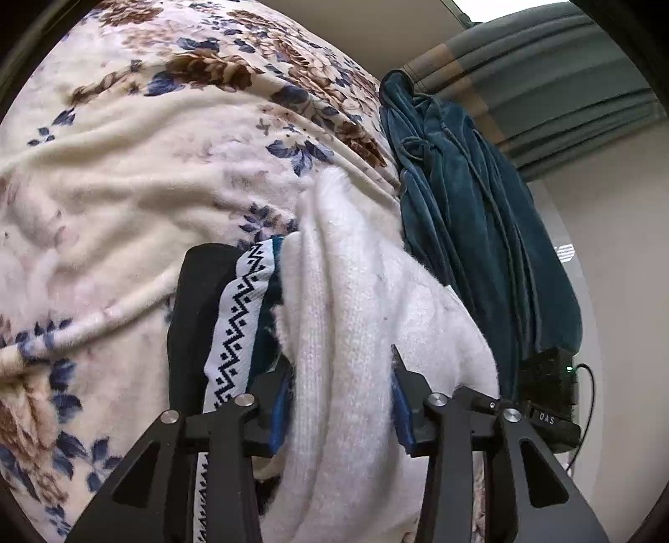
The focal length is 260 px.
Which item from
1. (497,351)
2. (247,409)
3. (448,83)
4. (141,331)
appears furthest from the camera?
(448,83)

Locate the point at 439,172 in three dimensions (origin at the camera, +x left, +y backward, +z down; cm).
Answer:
(-23.3, -51.2, -25.2)

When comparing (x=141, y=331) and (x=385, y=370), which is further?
(x=141, y=331)

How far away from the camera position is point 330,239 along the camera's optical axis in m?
0.11

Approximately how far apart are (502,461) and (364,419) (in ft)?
0.15

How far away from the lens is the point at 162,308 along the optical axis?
0.17 m

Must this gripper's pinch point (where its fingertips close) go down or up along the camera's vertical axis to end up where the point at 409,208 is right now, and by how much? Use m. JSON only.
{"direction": "up", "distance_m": 0.181}

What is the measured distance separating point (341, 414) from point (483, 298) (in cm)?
49.1

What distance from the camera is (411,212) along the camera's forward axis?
1.545 ft

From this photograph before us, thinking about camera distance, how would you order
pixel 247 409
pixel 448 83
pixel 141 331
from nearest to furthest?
pixel 247 409
pixel 141 331
pixel 448 83

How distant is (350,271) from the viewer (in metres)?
0.10

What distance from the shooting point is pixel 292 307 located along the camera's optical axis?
106 millimetres

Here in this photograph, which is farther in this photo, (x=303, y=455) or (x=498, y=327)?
(x=498, y=327)

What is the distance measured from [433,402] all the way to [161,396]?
0.617 ft

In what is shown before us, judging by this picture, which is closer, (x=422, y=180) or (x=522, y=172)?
(x=422, y=180)

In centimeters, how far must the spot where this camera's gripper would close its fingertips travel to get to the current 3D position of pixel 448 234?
42.6

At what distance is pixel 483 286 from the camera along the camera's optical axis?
47.0cm

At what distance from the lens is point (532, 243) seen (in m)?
0.54

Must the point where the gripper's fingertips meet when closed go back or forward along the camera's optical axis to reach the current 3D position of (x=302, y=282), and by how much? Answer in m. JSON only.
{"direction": "back", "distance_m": 0.025}

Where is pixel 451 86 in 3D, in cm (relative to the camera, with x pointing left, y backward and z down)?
(-51.4, -80.8, -87.7)

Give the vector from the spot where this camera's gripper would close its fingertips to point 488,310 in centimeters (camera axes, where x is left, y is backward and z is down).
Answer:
(-31.3, -33.1, 2.1)

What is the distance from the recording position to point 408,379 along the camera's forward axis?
0.09 meters

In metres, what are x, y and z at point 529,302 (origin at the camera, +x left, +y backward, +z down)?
(-0.424, -0.449, 0.041)

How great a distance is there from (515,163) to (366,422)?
1.62 m

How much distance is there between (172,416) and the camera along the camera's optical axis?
6.3cm

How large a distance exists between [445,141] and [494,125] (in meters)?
0.76

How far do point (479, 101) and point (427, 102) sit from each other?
20.96 inches
